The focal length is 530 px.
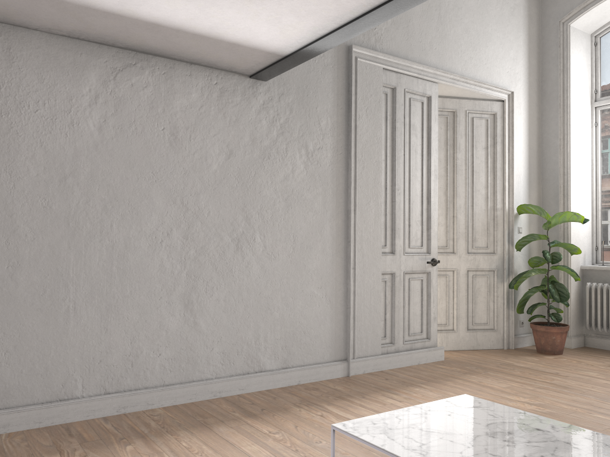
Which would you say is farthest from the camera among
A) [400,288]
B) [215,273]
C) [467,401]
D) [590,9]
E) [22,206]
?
[590,9]

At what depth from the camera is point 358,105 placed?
4.77 metres

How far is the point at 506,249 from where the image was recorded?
5950 millimetres

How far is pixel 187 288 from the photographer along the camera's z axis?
3830mm

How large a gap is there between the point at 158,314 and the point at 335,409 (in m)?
1.40

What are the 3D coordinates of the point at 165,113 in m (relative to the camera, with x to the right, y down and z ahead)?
(-0.99, -0.85, 3.76)

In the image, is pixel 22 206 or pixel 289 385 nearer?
pixel 22 206

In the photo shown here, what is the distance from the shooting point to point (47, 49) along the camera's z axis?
3330 millimetres

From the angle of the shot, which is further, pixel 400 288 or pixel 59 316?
pixel 400 288

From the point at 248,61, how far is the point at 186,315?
1890 mm

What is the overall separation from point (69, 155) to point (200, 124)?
3.11 feet

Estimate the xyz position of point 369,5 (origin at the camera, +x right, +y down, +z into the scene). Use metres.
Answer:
(0.35, -1.25, 2.90)

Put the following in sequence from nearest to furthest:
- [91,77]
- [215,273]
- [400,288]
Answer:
[91,77], [215,273], [400,288]

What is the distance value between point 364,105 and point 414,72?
2.48 ft

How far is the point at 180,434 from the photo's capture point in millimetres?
3158

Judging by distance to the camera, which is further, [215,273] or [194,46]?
[215,273]

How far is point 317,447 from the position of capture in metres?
2.96

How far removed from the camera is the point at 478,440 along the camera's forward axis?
2016 mm

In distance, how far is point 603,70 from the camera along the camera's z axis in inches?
248

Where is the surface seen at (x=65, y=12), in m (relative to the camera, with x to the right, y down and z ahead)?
(-1.37, -1.27, 3.04)

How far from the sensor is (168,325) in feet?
12.3

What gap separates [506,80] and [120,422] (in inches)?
208

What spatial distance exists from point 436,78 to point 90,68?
133 inches
